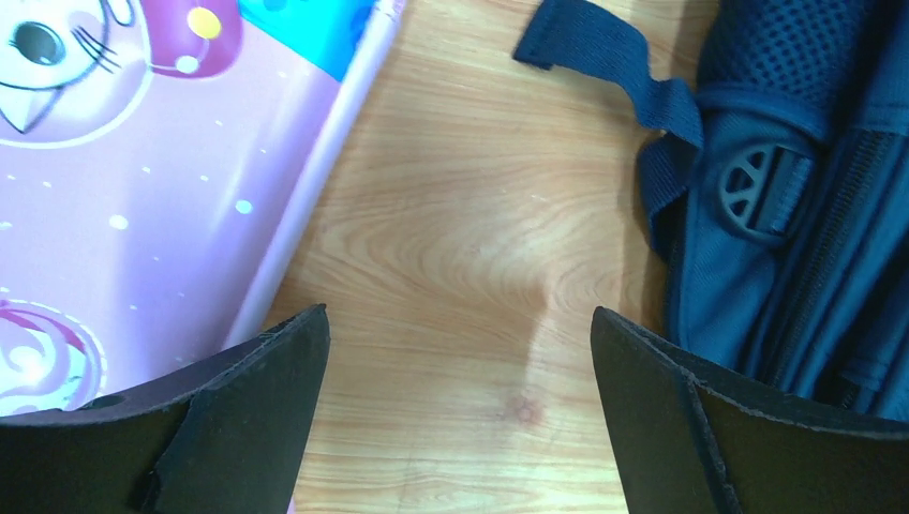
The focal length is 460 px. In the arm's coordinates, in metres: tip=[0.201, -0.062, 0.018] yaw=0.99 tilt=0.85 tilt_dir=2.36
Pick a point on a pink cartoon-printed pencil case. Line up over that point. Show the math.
Pink cartoon-printed pencil case: at (129, 193)
Where the gripper would land: (449, 308)
Offset right in the image ~ -0.082 m
Offset up in the image ~ 0.034 m
Image right, in the arm's axes = (cos(yaw), sin(yaw)) = (cos(0.99), sin(0.99)) = (0.549, 0.836)
Image up, in the arm's axes = (-sin(yaw), cos(yaw)) = (-0.836, 0.549)
Move = offset right * image right + offset up * image up = -0.082 * (0.549, 0.836) + 0.034 * (-0.836, 0.549) = (-0.073, -0.050) m
New position = tip + move = (0.201, -0.062) + (-0.073, -0.050) = (0.128, -0.112) m
Length of the move = sqrt((-0.073)**2 + (-0.050)**2) = 0.088 m
Lined up already (within 0.02 m)? 0.088 >= 0.02, so no
